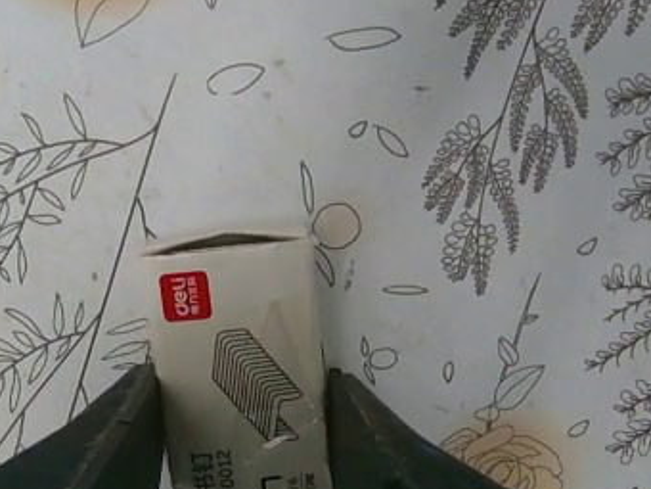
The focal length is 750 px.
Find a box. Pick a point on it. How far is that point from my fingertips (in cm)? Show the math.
Where the fingertips would meet: pixel (246, 385), depth ≈ 14.9 cm
Box: pixel (236, 298), depth ≈ 13.0 cm
Forward = object depth - fingertip depth = 13.0 - 14.9 = -1.9 cm
Right of the fingertips ≈ -0.1 cm
Down from the fingertips ≈ -1.7 cm
Distance = √(forward² + right² + down²) = √((-1.9)² + (-0.1)² + (-1.7)²) = 2.6 cm
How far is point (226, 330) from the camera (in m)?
0.13
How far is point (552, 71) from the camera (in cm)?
13.7
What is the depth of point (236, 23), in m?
0.14
